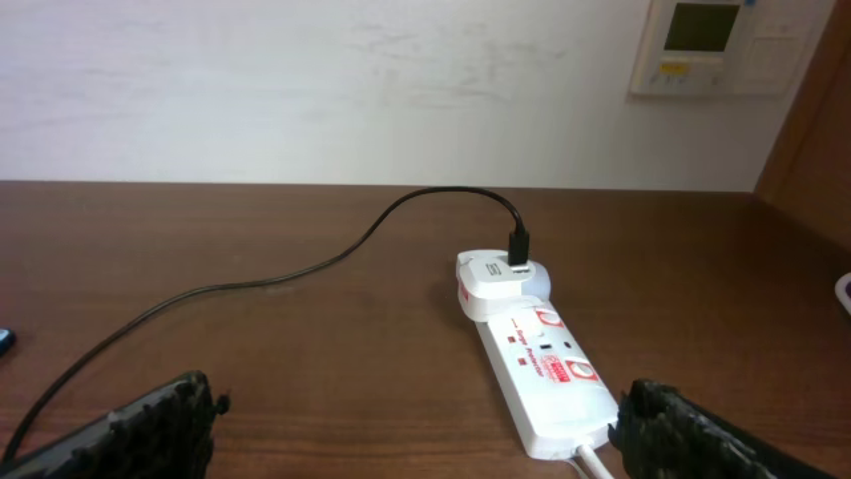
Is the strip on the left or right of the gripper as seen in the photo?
Right.
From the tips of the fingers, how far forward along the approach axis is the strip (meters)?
About 0.157 m.
